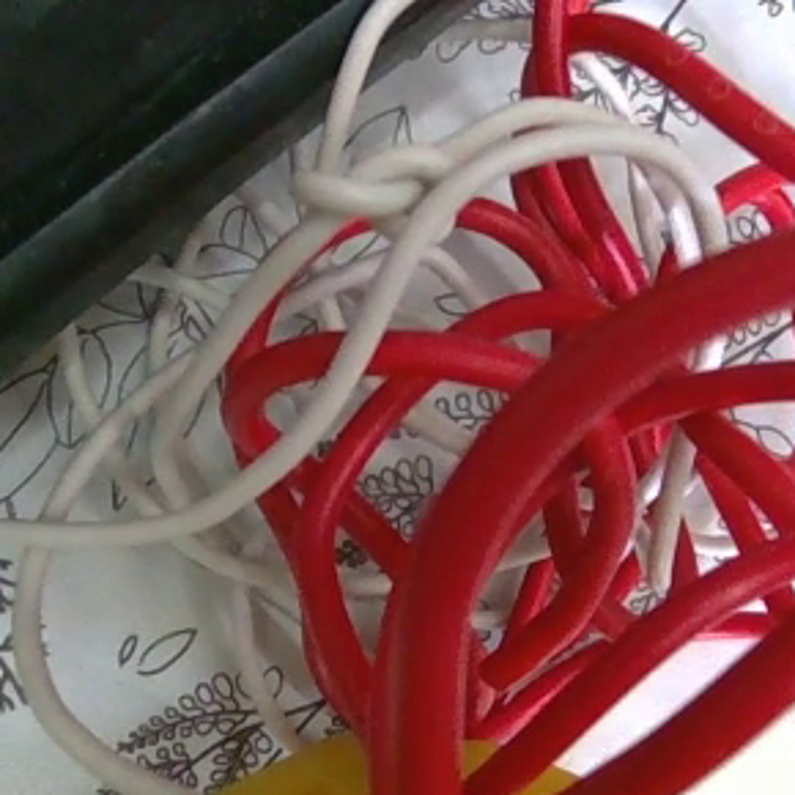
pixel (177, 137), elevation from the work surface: 1.3 in
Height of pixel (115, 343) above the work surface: 0.0 in
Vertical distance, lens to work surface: 4.1 in
